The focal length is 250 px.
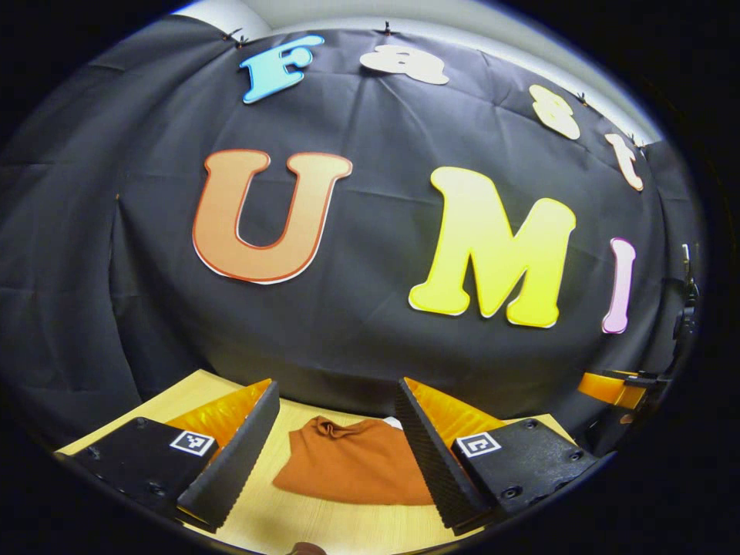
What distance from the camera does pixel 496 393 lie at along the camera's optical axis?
0.419 metres

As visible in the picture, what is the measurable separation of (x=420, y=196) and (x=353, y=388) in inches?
15.62

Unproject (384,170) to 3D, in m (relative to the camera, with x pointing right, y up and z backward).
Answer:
(0.028, 0.206, -0.384)

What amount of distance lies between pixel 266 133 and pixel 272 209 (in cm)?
19.1

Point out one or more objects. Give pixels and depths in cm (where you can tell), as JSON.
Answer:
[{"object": "pale wooden table", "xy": [331, 528]}, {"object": "folded rust-orange ribbed knit garment", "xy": [354, 466], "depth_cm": 32.3}]

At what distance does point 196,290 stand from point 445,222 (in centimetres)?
47.1

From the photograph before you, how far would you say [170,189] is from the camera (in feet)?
1.190

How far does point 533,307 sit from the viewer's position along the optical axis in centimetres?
39.6

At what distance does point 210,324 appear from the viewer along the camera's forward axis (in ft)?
1.271

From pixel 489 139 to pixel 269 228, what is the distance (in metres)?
0.475

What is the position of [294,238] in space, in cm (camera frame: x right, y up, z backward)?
(-12.3, 7.3, -38.4)

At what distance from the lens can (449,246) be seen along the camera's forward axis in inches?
15.34

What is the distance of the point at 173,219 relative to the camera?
368mm

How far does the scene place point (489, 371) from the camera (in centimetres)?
40.7

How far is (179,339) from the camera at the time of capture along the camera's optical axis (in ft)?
1.315
